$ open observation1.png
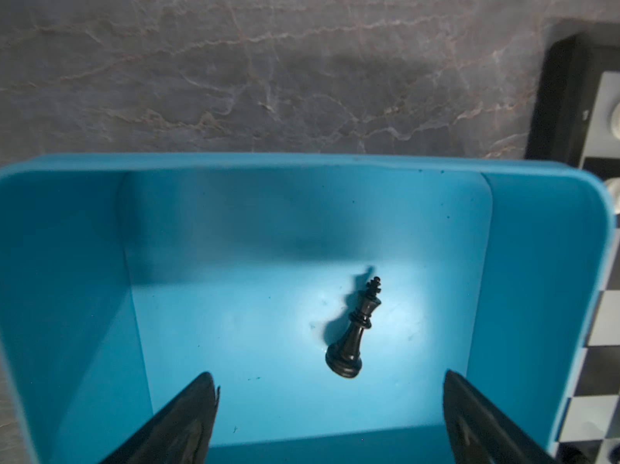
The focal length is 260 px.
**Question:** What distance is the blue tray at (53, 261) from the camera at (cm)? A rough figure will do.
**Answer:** around 9 cm

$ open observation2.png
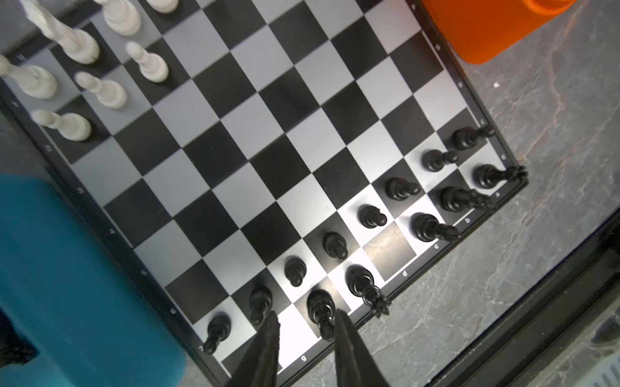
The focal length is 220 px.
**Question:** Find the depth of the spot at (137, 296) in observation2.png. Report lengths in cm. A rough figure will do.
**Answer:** around 16 cm

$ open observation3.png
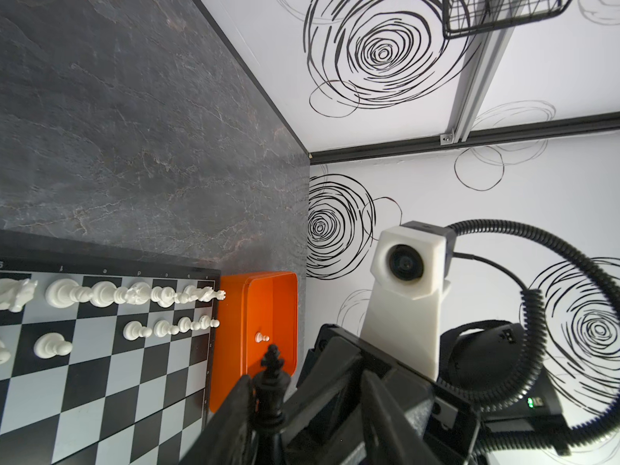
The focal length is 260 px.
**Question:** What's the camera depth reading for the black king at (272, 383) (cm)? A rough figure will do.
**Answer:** around 8 cm

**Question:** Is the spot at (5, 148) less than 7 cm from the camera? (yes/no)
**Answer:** no

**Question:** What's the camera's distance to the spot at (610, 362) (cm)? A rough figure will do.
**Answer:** around 55 cm

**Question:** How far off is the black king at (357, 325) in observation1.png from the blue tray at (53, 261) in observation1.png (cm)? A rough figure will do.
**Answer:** around 12 cm

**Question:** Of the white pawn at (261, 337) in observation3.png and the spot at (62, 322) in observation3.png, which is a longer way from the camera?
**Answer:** the white pawn at (261, 337) in observation3.png

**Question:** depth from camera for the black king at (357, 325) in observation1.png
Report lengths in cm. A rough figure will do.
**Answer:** around 13 cm

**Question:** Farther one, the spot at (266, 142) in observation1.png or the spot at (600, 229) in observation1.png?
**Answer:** the spot at (266, 142) in observation1.png

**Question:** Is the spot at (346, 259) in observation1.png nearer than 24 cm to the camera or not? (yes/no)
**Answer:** yes

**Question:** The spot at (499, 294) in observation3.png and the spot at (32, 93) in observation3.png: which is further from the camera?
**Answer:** the spot at (499, 294) in observation3.png

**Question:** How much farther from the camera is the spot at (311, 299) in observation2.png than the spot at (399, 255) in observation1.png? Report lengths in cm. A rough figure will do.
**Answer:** 2 cm

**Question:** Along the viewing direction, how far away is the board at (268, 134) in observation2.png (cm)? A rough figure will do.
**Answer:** around 15 cm

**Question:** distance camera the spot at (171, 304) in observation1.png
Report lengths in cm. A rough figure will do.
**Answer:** around 14 cm

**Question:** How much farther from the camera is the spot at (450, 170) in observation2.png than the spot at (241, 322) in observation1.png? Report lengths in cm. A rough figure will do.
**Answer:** 3 cm

